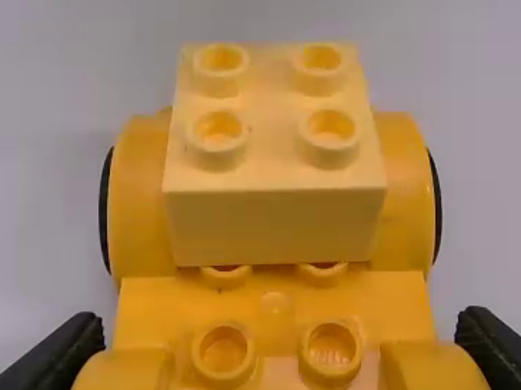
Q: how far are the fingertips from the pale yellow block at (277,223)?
Approximately 0.9 in.
